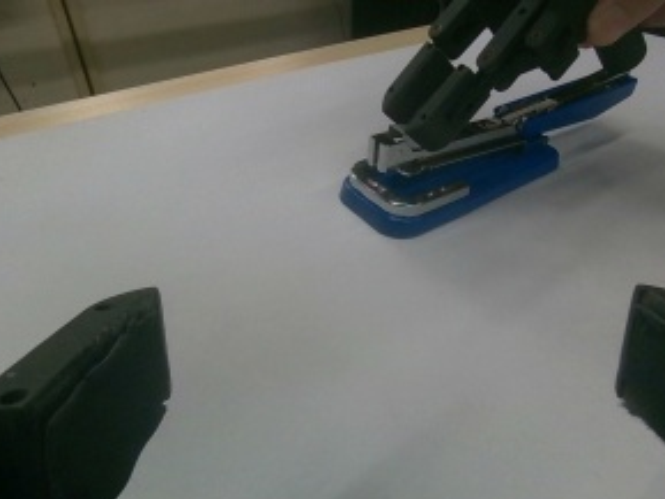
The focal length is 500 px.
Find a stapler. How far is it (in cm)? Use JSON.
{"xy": [447, 159], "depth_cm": 26.0}
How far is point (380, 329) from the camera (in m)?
0.201
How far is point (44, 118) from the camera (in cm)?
39.3
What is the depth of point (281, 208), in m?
0.267
